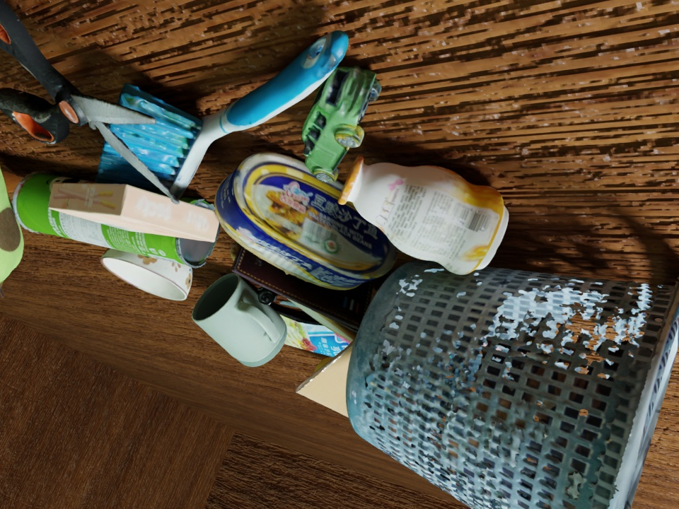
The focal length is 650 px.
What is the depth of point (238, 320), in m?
0.795
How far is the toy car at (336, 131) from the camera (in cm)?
40.3
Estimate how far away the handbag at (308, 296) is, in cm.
68.7
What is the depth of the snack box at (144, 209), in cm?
54.8
